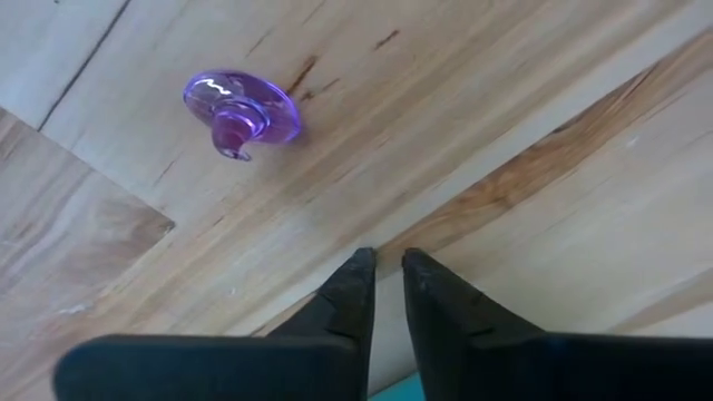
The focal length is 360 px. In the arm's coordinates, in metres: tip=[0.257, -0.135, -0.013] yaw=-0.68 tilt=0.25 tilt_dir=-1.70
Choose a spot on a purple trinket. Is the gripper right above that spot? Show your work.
Purple trinket: pixel (240, 110)
Spot straight below the gripper: (391, 262)
Error right in the picture ≈ -0.034 m
Error up in the picture ≈ 0.052 m
Picture right, in the arm's axes = (cos(yaw), sin(yaw)) = (cos(-0.68), sin(-0.68)) = (0.778, -0.629)
Picture up, in the arm's axes = (-sin(yaw), cos(yaw)) = (0.629, 0.778)
Move = error right * picture right + error up * picture up = -0.034 * (0.778, -0.629) + 0.052 * (0.629, 0.778) = (0.006, 0.062) m
Goal = tip + move = (0.257, -0.135) + (0.006, 0.062) = (0.263, -0.073) m
Distance to move = sqrt(0.006^2 + 0.062^2) = 0.062 m
Lined up (within 0.02 m)? 0.062 >= 0.02, so no
